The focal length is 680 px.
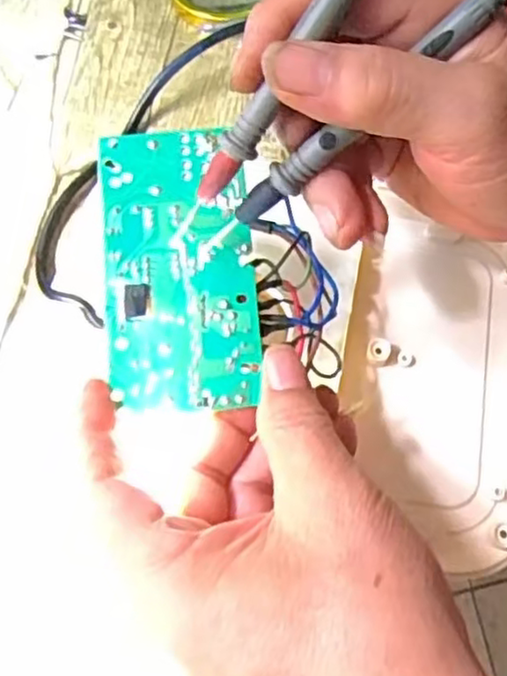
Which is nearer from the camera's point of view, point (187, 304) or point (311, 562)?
point (311, 562)

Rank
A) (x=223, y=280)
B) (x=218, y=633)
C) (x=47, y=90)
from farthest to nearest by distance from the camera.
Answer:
(x=47, y=90) > (x=223, y=280) > (x=218, y=633)

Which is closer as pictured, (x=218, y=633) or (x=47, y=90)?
(x=218, y=633)

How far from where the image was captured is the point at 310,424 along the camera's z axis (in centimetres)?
22.6

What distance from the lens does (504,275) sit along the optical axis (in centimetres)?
30.7

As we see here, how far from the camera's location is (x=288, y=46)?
0.627 ft

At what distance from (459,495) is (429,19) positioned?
186 mm

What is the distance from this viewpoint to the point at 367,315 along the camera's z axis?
1.010 feet

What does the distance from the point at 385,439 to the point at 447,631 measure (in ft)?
0.359

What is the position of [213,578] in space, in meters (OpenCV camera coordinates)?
(-0.009, 0.063, 0.197)

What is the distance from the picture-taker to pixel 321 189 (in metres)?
0.225

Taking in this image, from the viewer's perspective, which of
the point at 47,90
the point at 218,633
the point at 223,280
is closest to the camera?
the point at 218,633

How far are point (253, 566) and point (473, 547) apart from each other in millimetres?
115

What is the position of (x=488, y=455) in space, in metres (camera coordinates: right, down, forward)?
(0.100, 0.049, 0.283)

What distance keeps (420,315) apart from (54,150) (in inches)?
8.08

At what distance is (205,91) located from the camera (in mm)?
368

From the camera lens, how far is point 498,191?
0.204 metres

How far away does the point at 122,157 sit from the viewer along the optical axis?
0.261 m

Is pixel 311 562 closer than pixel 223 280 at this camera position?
Yes

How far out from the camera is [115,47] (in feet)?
1.251

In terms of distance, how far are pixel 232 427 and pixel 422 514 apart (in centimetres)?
8.8

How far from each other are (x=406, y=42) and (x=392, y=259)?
127 mm

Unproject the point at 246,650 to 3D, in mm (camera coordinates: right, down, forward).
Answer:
(0, 78, 187)
